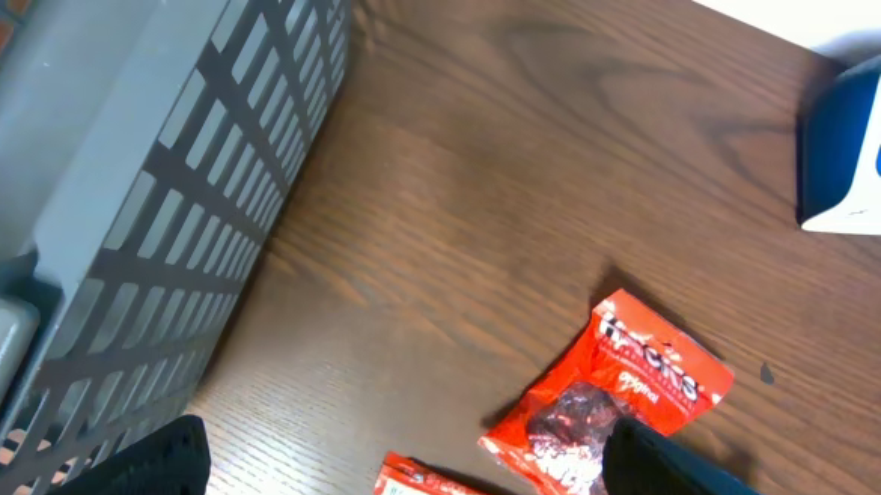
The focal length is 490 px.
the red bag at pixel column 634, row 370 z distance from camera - 34.9 cm
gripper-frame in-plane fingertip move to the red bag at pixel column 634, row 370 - right by 16.6 cm; down by 14.5 cm
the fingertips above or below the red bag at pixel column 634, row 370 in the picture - below
